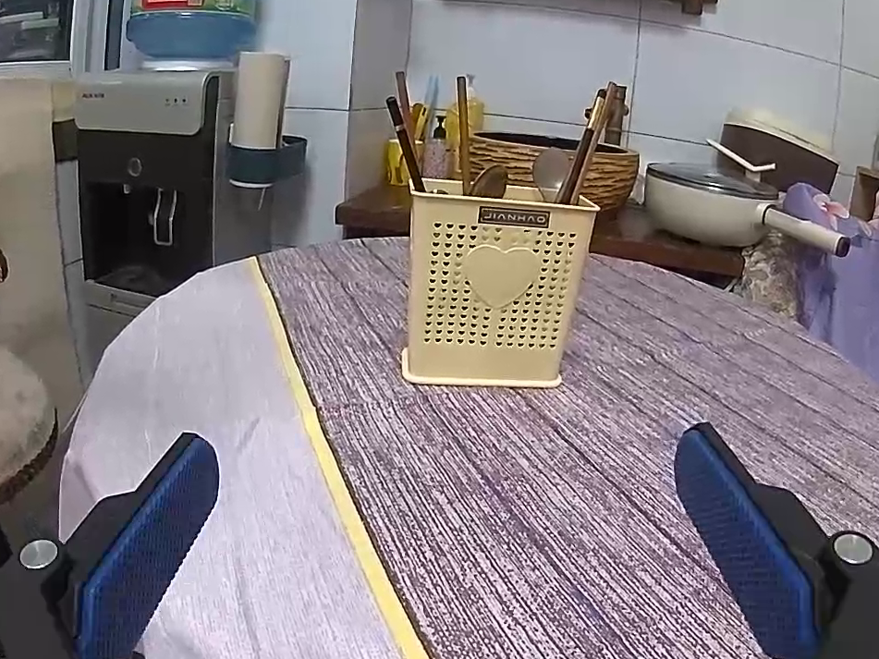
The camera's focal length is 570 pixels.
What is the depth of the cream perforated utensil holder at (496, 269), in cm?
44.4
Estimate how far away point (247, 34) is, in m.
0.978
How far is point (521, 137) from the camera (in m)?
1.313
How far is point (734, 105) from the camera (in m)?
1.210
